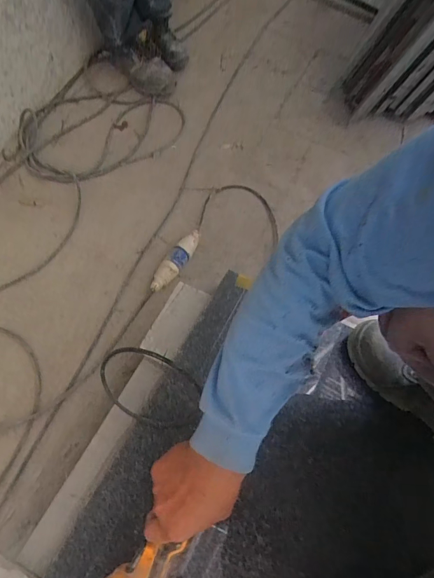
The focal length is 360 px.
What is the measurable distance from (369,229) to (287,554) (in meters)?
0.47

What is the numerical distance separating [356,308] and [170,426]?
36.6cm

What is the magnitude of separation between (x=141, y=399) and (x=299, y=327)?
391 mm

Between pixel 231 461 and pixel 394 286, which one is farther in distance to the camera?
pixel 231 461

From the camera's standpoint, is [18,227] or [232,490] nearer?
[232,490]

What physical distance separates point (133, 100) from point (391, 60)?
79.5 cm

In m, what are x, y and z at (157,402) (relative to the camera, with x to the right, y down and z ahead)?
(-0.102, 0.193, 0.562)

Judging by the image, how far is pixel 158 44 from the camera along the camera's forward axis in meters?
1.28

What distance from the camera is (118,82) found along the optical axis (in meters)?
1.25

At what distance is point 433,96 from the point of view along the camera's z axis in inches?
53.39

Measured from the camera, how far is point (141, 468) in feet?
1.65

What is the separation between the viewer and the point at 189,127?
1.28 metres

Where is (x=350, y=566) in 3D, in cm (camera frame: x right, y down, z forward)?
(19.2, 40.6, 48.4)

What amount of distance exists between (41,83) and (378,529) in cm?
141.8

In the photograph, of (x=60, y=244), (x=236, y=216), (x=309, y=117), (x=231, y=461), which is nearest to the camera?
(x=231, y=461)

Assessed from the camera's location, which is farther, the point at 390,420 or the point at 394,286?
the point at 390,420

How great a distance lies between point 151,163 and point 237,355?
936 mm

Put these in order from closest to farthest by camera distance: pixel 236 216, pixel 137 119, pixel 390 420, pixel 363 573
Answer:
pixel 363 573, pixel 390 420, pixel 236 216, pixel 137 119

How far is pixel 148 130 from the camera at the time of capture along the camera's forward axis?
1.20 meters

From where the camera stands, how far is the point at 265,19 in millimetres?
1769

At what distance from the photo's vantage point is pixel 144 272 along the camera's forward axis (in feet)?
2.96

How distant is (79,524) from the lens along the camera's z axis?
0.45m

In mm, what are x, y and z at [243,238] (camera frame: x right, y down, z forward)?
(59, -121, 1013)
